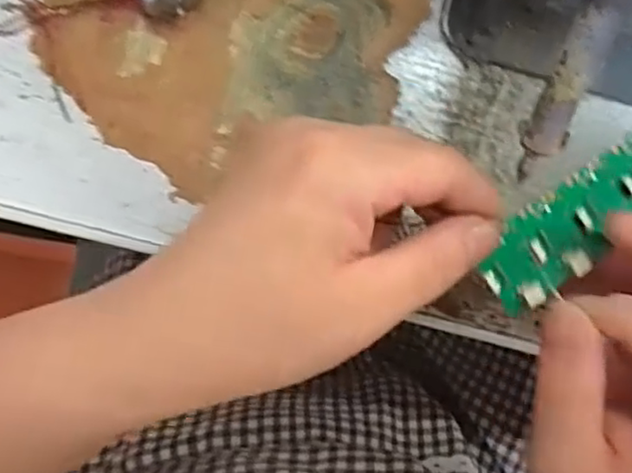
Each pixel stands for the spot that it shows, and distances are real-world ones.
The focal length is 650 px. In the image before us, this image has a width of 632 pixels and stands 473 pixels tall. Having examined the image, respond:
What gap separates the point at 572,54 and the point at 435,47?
114 millimetres

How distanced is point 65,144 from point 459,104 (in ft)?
0.529

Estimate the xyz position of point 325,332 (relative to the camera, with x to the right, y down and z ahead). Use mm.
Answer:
(5, 27, 182)

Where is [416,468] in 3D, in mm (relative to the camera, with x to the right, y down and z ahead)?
(54, 119, 329)

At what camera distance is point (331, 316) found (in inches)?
7.17

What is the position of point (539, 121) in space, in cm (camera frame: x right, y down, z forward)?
(6.9, -3.5, 18.9)

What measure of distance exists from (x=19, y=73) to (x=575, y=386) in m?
0.243

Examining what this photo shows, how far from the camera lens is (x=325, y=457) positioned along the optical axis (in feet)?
1.120

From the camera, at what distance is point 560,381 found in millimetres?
202

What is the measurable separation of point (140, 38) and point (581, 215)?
19.0 cm

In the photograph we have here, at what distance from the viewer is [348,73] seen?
0.927 feet

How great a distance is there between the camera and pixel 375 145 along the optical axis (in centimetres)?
18.8

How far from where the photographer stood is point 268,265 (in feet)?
0.583

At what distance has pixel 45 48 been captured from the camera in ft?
0.937

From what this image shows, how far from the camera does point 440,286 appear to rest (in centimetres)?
20.1

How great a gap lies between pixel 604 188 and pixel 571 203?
0.013 meters

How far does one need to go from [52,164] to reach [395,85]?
14.2 cm

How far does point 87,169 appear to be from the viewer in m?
0.285
